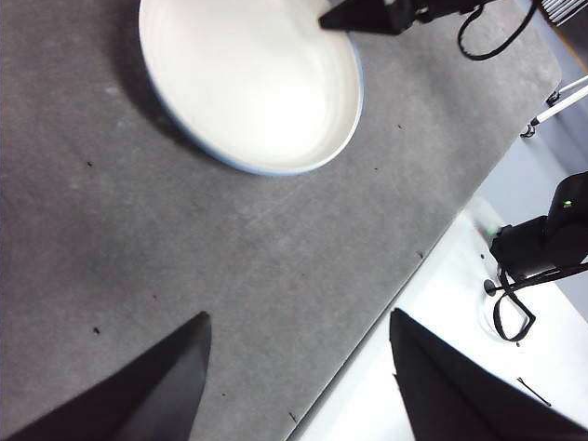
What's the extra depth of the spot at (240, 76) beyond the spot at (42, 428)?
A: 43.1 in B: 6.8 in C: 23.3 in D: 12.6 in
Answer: D
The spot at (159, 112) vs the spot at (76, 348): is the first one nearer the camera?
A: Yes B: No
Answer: B
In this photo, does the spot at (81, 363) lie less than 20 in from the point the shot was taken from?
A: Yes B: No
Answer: A
